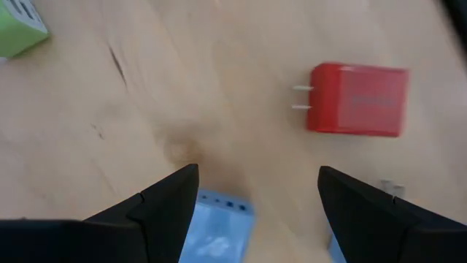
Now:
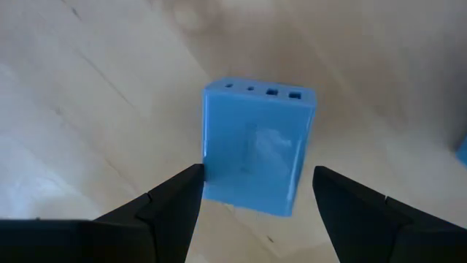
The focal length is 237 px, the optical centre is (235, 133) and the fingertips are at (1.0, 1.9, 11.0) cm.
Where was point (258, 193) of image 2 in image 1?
out of view
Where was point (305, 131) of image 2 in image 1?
[246, 237]
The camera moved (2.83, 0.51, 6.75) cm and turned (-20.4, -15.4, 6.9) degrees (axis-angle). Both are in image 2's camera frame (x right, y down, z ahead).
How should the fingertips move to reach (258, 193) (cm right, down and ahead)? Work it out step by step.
Same point in image 1: out of view, so can't triangulate
Estimated depth ~ 10.4 cm
Right of the camera = (x - centre x) * depth / focal length = (258 - 235) * 10.4 / 237 = 1.0 cm
Down from the camera = (y - centre y) * depth / focal length = (193 - 133) * 10.4 / 237 = 2.6 cm
From the fingertips = (right, down, depth) - fingertips = (1.0, 2.6, 10.4) - (1.0, 1.9, 11.0) = (0.0, 0.7, -0.6) cm
Between the fingers? yes
